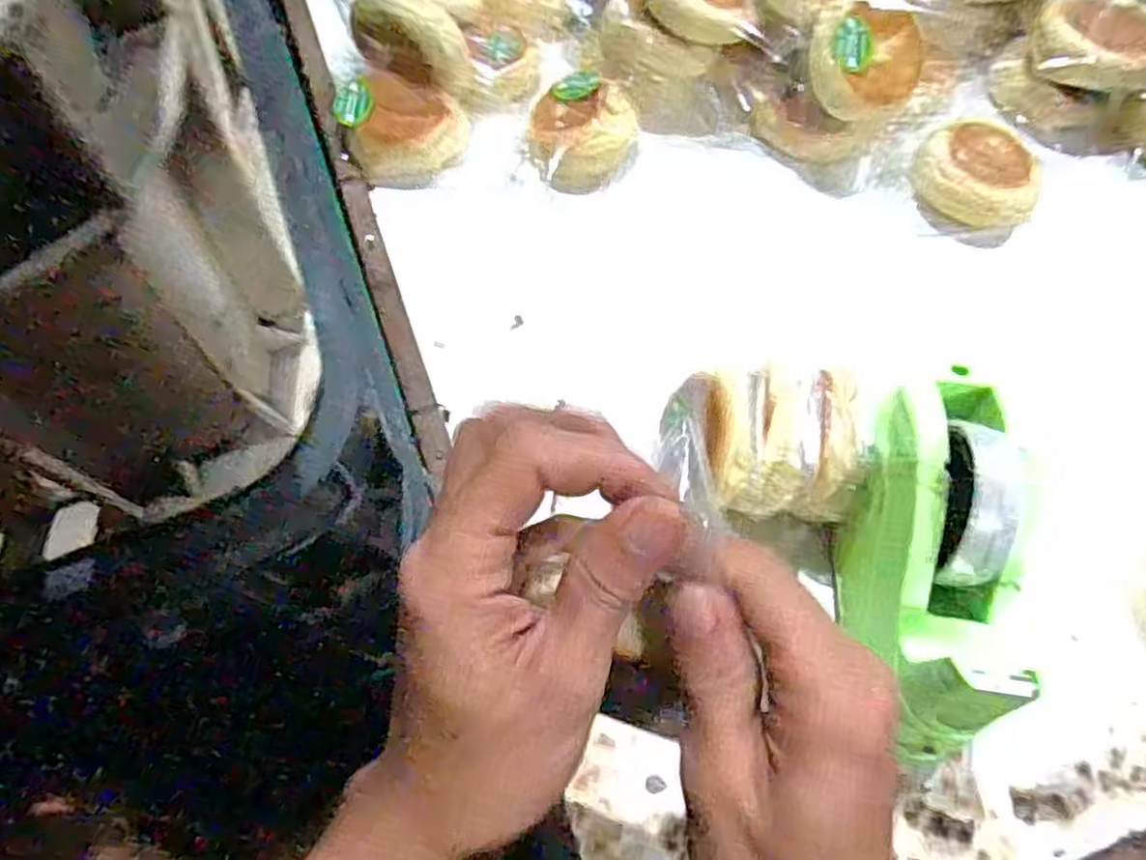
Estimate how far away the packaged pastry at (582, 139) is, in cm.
58.1
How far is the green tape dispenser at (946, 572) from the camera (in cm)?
39.8
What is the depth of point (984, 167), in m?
0.555
